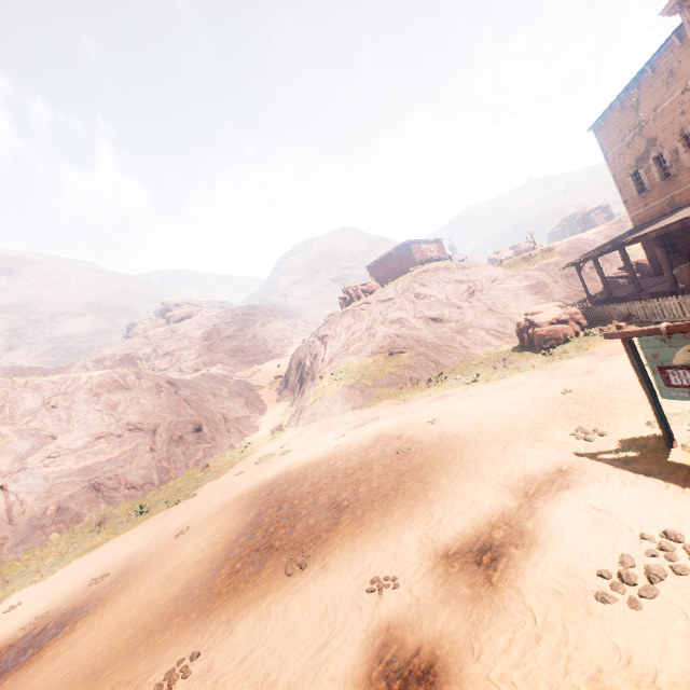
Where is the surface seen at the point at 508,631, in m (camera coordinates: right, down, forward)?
(1.87, 3.28, 3.95)

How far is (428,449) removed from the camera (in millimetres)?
10836

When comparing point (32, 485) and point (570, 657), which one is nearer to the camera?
point (570, 657)

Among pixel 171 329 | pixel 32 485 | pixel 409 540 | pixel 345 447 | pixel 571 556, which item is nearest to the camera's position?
pixel 571 556

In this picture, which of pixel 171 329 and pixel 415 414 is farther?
pixel 171 329

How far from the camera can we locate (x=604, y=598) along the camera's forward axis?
3.84 meters

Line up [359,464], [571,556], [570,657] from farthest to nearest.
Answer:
[359,464], [571,556], [570,657]

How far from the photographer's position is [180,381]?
3403 centimetres

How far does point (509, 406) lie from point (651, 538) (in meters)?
7.43

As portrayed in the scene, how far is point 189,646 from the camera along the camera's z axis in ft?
20.0

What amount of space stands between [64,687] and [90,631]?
6.06 feet

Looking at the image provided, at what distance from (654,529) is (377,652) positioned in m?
3.97

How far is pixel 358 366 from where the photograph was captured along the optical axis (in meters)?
25.4

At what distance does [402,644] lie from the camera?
4348 mm

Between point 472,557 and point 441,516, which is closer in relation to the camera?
point 472,557

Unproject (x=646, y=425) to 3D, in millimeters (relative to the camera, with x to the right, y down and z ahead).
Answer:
(6196, 1652, 7094)

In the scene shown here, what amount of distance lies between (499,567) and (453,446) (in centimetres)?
532

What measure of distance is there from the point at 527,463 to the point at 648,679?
4.78m

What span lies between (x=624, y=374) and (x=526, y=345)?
8.73 m

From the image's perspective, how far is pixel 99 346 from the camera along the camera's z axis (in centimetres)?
7350

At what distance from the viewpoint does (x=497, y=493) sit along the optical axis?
6941 mm

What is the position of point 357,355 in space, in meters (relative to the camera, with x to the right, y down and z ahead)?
(0.98, 0.81, 27.30)

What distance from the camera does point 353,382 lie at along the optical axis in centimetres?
2239
